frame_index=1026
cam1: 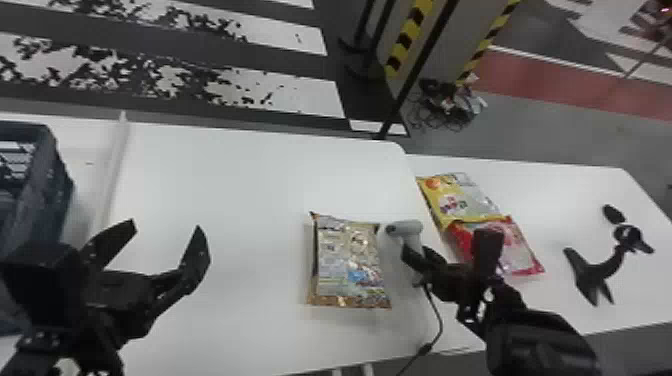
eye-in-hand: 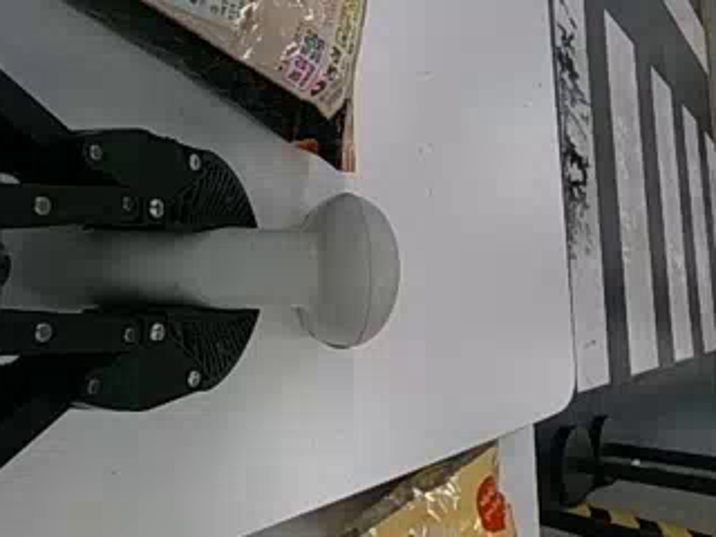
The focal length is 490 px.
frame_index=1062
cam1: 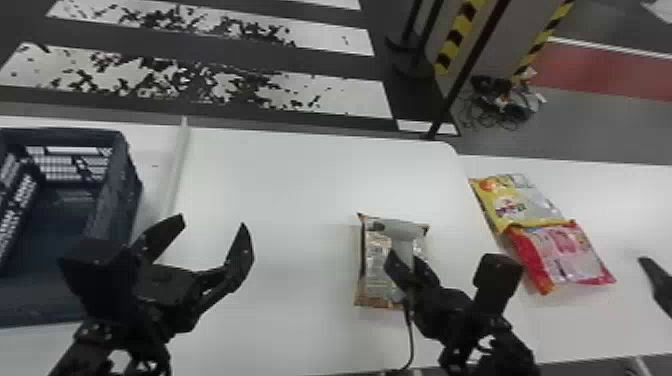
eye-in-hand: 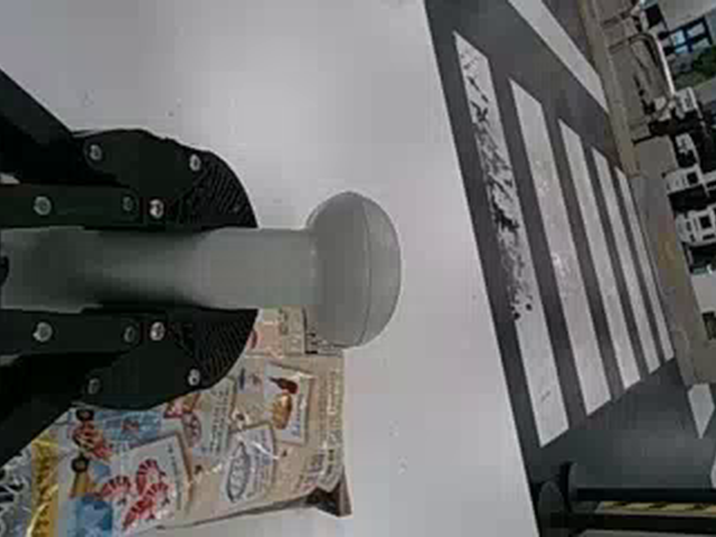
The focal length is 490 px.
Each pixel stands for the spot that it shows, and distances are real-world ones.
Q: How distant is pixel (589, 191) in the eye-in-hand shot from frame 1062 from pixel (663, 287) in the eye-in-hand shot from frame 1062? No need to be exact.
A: ~8ft
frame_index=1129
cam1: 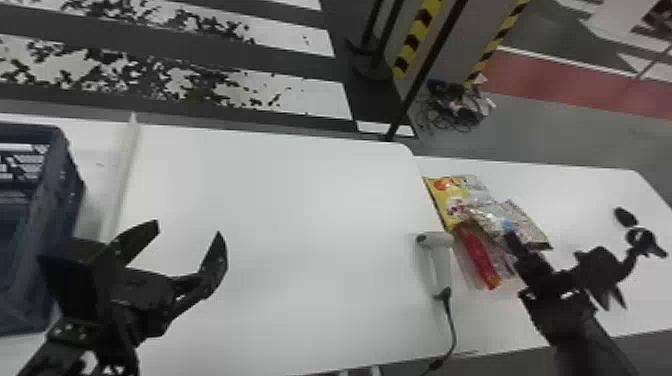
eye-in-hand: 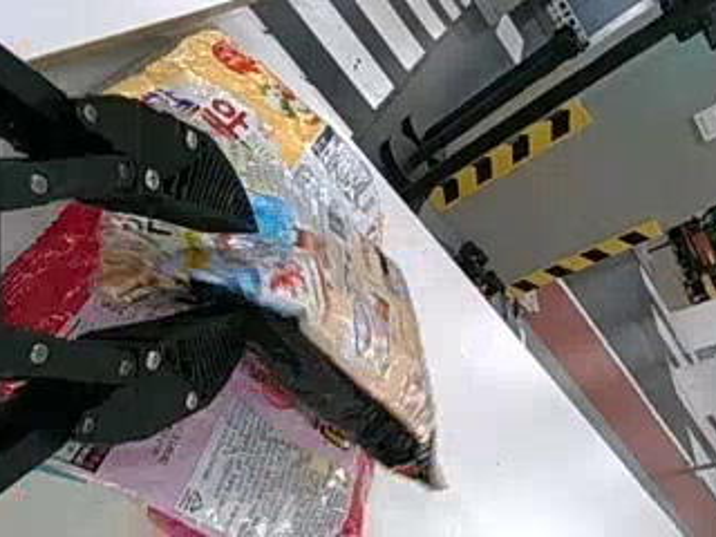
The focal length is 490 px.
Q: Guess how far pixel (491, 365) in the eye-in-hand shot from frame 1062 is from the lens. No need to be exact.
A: ~2ft
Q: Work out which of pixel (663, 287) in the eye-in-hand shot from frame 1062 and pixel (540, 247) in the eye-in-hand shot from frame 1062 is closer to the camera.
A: pixel (540, 247) in the eye-in-hand shot from frame 1062
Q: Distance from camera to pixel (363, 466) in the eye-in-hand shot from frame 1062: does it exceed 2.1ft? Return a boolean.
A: false
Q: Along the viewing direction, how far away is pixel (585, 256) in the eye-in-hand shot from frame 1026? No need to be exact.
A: ~8ft
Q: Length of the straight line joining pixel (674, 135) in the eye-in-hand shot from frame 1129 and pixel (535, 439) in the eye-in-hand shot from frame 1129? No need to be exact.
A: ~6ft
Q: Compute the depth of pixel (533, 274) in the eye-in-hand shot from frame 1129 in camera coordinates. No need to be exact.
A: ~8ft
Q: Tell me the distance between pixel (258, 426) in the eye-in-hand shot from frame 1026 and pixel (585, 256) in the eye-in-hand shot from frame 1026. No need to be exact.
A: ~8ft
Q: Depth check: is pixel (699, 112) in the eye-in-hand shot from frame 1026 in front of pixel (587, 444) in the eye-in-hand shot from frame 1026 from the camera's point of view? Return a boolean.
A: false
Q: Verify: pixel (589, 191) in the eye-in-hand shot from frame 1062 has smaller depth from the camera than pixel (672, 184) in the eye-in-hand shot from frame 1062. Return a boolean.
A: true
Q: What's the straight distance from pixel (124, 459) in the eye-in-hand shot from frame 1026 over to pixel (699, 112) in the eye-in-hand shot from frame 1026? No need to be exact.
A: ~19ft
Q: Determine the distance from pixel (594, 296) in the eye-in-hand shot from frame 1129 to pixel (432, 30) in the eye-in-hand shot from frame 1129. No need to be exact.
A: ~8ft
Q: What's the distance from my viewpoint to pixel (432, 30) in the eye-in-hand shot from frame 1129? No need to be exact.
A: ~12ft
